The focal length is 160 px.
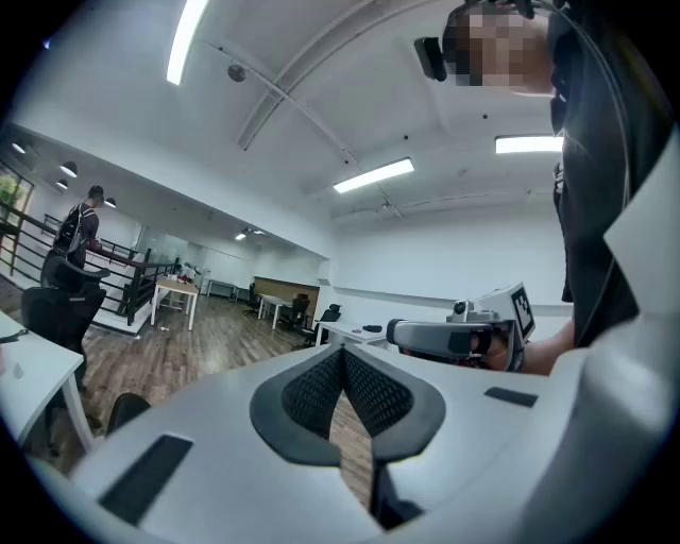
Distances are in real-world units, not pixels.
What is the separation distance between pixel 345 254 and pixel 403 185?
209.9cm

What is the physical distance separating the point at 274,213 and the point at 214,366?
271.9cm

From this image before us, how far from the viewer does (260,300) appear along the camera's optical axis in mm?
5232

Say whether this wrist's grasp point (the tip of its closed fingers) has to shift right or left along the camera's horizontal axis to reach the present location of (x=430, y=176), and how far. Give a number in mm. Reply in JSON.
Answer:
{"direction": "right", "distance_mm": 1498}

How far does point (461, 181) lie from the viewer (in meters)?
2.133

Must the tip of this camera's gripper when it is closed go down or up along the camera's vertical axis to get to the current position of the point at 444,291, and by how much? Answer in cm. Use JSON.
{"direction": "down", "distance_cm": 33.7}

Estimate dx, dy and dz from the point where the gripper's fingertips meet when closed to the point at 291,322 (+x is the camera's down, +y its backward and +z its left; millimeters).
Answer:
(1435, -4119, 1420)

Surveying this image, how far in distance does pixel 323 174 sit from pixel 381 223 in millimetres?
1695

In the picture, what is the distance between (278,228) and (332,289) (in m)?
1.998

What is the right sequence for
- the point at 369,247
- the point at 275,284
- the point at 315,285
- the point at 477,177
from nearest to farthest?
1. the point at 477,177
2. the point at 369,247
3. the point at 315,285
4. the point at 275,284

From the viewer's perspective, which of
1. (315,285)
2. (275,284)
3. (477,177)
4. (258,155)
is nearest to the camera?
(477,177)

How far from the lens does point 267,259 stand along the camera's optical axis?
6372 millimetres

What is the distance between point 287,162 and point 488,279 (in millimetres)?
4098

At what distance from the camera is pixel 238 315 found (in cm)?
450.0

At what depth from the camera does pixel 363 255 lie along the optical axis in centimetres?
370.5

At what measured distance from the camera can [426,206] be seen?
2.827 metres

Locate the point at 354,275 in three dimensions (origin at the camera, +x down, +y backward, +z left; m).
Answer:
(0.147, -3.734, -0.289)

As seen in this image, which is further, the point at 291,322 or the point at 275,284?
the point at 275,284

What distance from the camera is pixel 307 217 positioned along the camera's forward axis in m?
3.509

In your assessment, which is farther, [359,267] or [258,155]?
[359,267]

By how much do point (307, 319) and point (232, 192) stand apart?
3.602 m

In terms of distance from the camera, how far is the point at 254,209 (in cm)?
254.6

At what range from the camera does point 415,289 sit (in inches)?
111.16

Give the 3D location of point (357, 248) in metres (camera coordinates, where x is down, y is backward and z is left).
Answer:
(-0.526, -3.862, -0.379)

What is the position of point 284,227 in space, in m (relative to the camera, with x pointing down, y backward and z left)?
(-0.841, -3.052, 1.166)

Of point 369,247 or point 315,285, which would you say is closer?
point 369,247

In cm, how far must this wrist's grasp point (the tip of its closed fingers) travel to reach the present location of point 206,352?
286.1
